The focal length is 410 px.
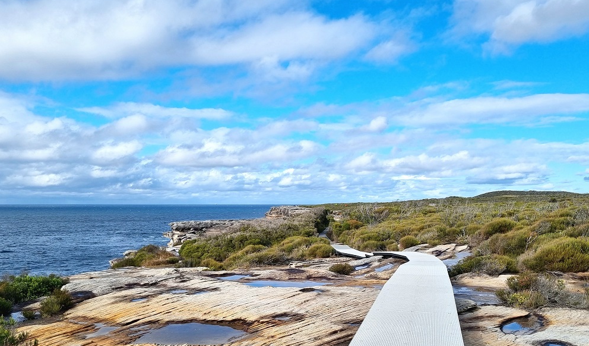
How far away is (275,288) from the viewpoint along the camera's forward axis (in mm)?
12682

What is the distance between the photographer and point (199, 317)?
1007 cm

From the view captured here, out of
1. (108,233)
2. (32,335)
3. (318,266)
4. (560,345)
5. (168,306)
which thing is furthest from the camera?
(108,233)

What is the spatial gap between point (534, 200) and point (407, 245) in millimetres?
47555

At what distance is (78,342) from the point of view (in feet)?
28.0

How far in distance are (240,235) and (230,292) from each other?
2149cm

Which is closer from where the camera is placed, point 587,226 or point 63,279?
point 63,279

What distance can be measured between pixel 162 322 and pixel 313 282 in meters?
6.69

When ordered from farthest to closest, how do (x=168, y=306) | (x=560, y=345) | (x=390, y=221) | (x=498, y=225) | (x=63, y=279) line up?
(x=390, y=221)
(x=498, y=225)
(x=63, y=279)
(x=168, y=306)
(x=560, y=345)

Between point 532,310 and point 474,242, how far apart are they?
579 inches

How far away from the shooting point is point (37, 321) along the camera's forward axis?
423 inches

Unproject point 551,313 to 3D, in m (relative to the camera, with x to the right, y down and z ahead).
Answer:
(5.92, 3.23, 9.46)

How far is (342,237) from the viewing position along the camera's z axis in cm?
3373

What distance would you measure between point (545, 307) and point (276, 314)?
6.53 metres

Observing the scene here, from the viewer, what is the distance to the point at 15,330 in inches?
342

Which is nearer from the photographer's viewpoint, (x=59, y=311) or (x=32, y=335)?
(x=32, y=335)

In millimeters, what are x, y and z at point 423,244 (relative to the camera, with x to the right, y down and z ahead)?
(8025, 4475, 25679)

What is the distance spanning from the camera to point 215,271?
18.6m

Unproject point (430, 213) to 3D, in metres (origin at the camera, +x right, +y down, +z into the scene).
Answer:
(14.79, 4.45, 44.85)

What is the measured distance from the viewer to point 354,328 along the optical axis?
27.5 feet

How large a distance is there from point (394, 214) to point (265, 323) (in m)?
41.0

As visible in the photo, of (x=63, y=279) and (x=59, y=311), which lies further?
(x=63, y=279)

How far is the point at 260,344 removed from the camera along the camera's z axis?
25.3 ft
